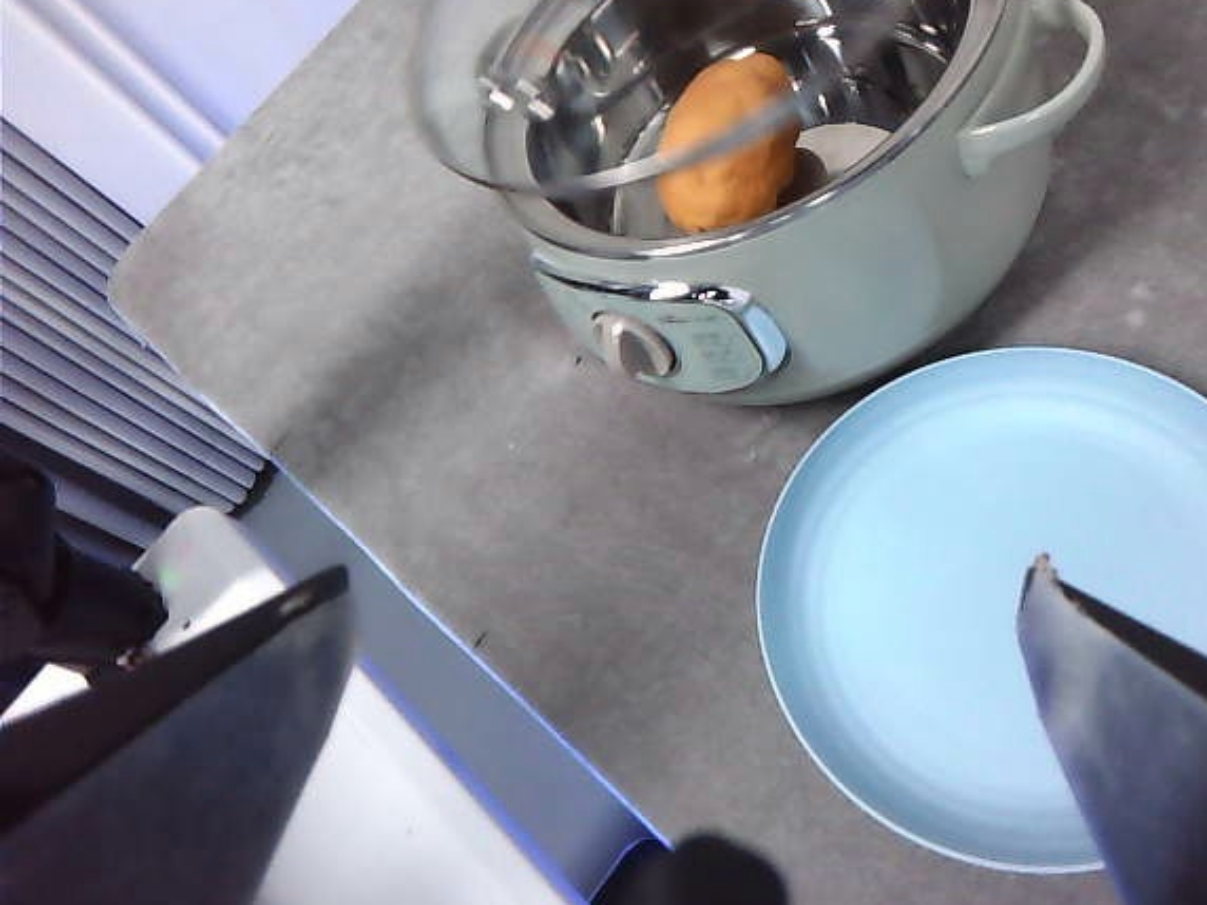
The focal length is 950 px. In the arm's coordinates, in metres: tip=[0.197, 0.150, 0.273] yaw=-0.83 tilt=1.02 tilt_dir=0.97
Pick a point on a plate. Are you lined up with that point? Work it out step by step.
Plate: pixel (929, 581)
Where the gripper would land if it went straight down: (941, 887)
Gap right in the image ≈ 0.012 m
Gap up in the image ≈ 0.111 m
Image right, in the arm's axes = (cos(yaw), sin(yaw)) = (cos(-0.83), sin(-0.83)) = (0.675, -0.738)
Image up, in the arm's axes = (-sin(yaw), cos(yaw)) = (0.738, 0.675)
Move = gap right × image right + gap up × image up = 0.012 × (0.675, -0.738) + 0.111 × (0.738, 0.675) = (0.090, 0.066) m
Target = tip + move = (0.197, 0.150) + (0.090, 0.066) = (0.287, 0.216) m
Distance to move = √(0.090² + 0.066²) = 0.112 m
Lined up (within 0.02 m)? 0.112 ≥ 0.02, so no
